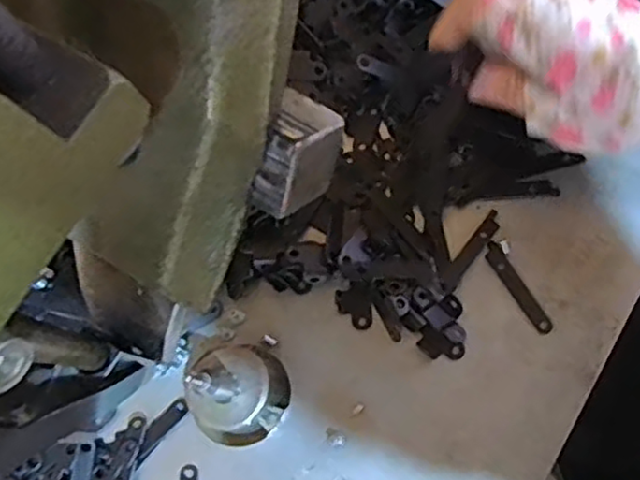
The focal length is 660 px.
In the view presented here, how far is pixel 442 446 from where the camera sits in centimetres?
30.7

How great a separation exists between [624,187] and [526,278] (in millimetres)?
71

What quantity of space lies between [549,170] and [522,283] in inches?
2.46

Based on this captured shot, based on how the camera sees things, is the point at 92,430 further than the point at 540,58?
Yes

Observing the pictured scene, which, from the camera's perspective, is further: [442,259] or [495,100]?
[442,259]

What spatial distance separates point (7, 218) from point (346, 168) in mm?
263

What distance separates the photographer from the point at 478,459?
30.1 cm

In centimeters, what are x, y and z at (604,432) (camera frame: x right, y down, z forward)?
(20.9, 14.1, 44.7)

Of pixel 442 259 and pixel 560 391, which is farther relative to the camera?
pixel 442 259

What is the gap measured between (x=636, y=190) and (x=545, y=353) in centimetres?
9.8

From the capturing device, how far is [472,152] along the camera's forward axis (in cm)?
34.6

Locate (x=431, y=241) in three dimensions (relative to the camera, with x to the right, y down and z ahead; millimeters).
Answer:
(59, 1, 335)

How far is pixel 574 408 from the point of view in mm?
298

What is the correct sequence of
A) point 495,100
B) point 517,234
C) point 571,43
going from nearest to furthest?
point 571,43 → point 495,100 → point 517,234

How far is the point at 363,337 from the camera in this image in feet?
1.085

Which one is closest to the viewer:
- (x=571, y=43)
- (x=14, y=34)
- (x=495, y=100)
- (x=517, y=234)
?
(x=14, y=34)

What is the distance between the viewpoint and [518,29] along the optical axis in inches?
10.76

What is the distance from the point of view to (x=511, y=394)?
0.306 meters

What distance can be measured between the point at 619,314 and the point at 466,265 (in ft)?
0.265

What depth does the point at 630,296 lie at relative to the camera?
12.07 inches

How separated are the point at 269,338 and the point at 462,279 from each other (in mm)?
102

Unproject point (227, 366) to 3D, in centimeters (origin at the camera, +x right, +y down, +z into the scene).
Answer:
(-4.1, 6.1, 32.5)

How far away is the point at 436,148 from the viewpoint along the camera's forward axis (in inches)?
13.75
